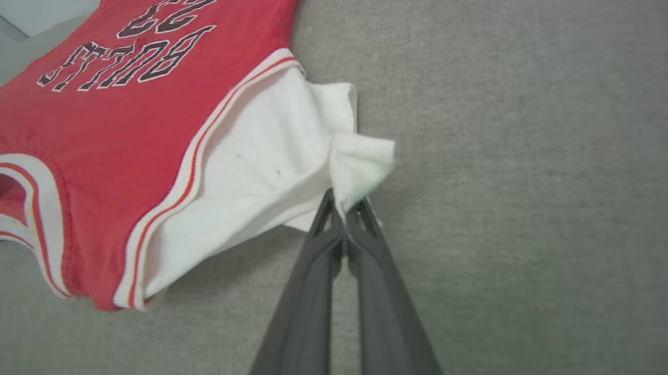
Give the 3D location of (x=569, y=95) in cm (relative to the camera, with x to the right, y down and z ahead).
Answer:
(11.2, -4.4, 12.4)

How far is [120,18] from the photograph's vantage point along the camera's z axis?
0.289 m

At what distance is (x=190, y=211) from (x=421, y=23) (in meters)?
0.172

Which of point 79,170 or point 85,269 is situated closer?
point 85,269

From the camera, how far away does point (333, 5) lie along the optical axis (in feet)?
0.651

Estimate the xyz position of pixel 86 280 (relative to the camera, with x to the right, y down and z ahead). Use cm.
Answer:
(-13.2, 5.0, 14.6)

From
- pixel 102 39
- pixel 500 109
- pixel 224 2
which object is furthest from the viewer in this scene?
pixel 102 39

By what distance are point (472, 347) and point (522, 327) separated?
0.065 ft

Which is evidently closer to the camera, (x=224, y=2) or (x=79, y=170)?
(x=79, y=170)

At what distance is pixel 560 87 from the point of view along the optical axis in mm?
127

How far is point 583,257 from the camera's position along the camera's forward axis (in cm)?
10.0

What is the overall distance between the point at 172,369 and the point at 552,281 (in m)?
0.167

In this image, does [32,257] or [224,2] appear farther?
[224,2]

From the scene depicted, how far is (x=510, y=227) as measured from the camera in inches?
4.35

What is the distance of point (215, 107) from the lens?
163mm

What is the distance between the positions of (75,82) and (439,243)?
0.318 metres

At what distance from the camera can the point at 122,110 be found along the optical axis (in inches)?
7.60

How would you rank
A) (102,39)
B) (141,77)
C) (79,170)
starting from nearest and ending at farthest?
(79,170) → (141,77) → (102,39)

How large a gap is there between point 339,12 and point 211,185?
15.0cm

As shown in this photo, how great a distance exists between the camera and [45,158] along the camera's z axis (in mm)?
180

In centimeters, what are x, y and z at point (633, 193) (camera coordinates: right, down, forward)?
(12.0, 0.3, 10.2)

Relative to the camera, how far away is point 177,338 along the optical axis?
132 mm

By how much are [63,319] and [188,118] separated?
0.450 feet
